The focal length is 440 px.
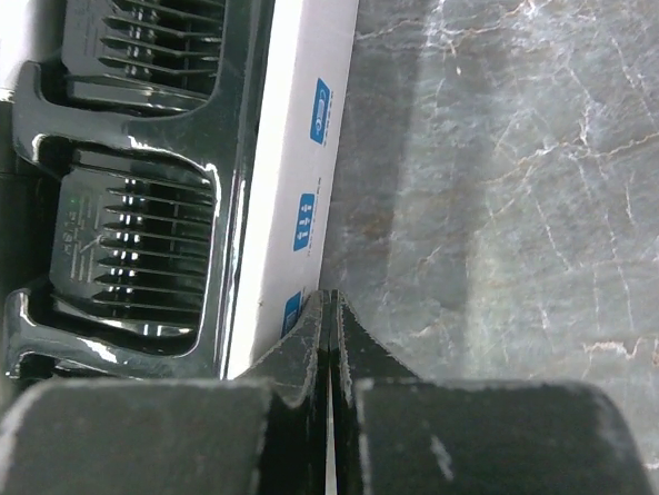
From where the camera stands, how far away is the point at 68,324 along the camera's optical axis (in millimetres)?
130

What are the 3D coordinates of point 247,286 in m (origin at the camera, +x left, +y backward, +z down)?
(0.020, -0.109, 0.010)

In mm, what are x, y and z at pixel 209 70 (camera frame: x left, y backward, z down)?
(34, -121, -49)

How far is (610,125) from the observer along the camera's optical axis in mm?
134

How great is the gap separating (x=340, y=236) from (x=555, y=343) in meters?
0.082

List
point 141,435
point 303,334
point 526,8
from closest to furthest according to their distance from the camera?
point 141,435 → point 303,334 → point 526,8

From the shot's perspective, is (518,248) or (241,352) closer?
(241,352)

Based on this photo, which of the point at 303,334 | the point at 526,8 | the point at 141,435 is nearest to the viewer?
the point at 141,435

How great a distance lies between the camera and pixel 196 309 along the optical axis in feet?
0.409

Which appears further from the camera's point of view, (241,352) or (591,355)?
(591,355)

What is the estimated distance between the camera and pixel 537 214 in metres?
0.141

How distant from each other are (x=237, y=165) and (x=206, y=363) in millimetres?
54

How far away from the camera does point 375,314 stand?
0.156 metres

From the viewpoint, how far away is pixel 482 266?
147 mm

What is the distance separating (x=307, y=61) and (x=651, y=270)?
0.125 m

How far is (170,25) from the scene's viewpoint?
12.1cm

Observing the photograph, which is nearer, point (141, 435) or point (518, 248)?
point (141, 435)

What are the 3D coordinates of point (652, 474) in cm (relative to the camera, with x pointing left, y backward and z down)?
(-10.9, -14.4, 7.6)

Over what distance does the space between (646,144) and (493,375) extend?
0.089 meters

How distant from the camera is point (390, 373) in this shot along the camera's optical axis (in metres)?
0.081

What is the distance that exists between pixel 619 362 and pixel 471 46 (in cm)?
11.5

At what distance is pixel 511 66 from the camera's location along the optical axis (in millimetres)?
137

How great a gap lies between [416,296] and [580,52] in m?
0.094
